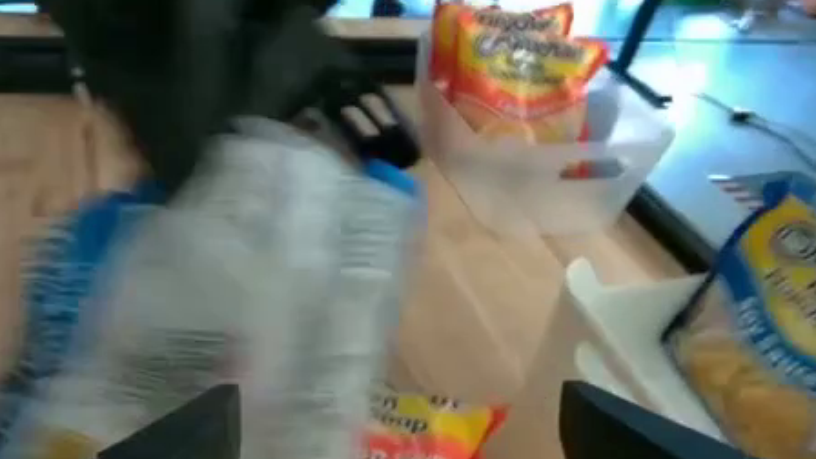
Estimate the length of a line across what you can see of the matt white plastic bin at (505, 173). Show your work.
True size ≈ 18.4 cm
Edges: (421, 126), (650, 170)
Size in the image = √((650 − 421)² + (170 − 126)²) = 233 px
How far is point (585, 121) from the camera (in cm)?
48.5
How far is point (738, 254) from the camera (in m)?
0.323
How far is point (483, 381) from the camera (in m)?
0.342
